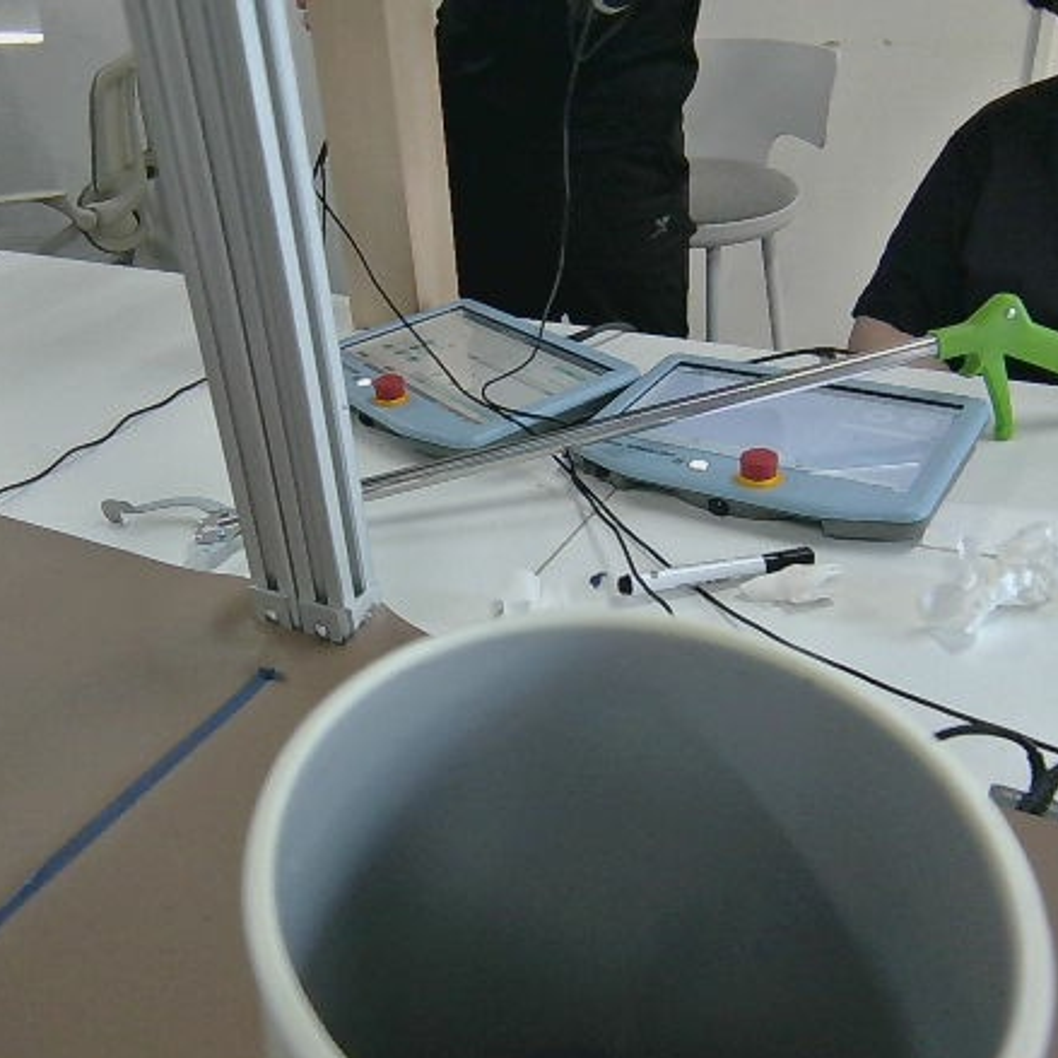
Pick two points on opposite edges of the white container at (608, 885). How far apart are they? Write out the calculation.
True size ≈ 8.1 cm
Edges: (247, 886), (1035, 886)
Apparent size = 1035 − 247 = 788 px
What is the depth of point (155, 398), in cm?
116.9
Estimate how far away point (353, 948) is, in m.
0.148
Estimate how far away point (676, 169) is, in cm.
148.1
